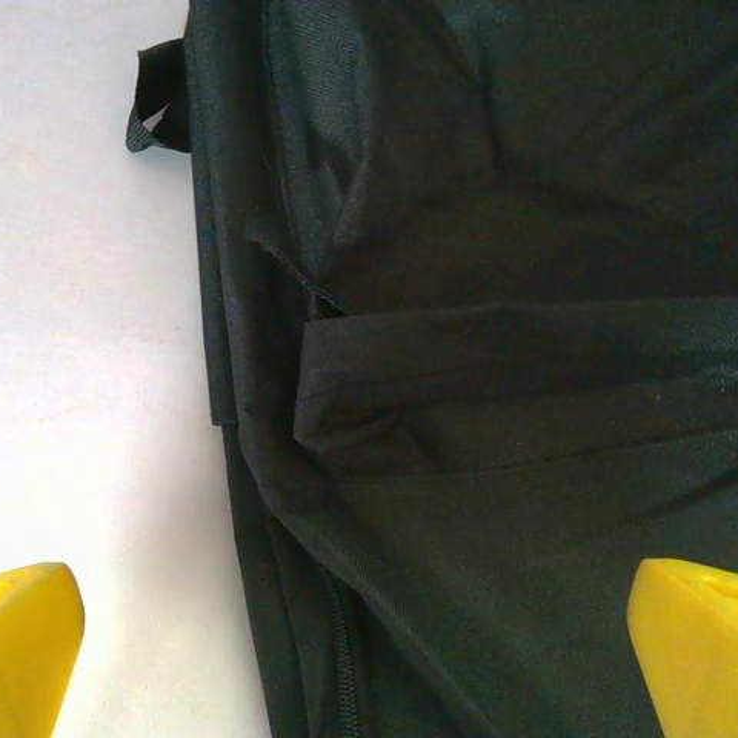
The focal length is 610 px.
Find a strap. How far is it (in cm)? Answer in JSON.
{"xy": [157, 116], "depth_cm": 26.0}
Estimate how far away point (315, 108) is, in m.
0.223
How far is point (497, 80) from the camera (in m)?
0.241
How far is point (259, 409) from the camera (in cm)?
18.4
